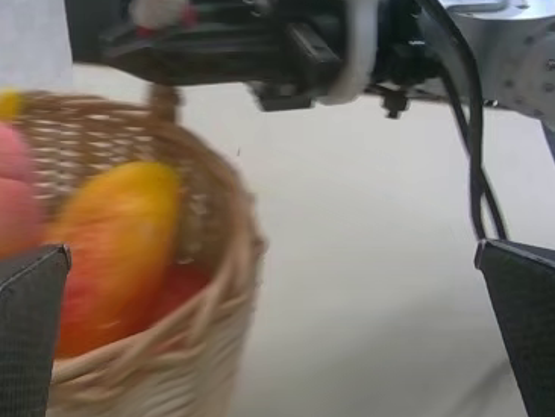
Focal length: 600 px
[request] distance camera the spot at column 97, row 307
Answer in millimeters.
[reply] 229
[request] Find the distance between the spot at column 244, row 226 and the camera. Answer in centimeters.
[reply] 24.4
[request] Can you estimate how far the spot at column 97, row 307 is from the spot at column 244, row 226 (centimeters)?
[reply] 6.7
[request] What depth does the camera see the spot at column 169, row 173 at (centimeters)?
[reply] 27.9
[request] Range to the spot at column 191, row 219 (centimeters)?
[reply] 28.5
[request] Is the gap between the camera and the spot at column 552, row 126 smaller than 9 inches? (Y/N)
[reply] N.
